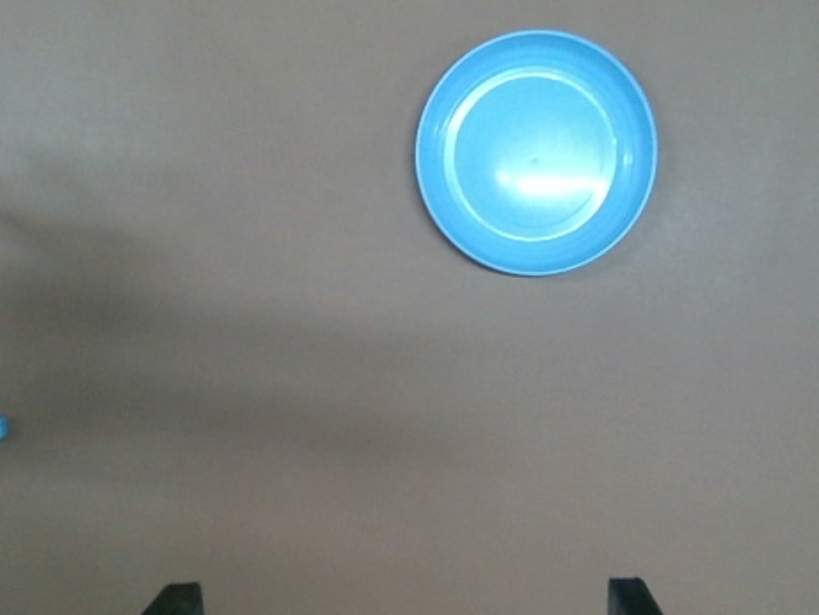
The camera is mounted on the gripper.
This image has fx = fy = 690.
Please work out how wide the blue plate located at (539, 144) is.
0.197 meters.

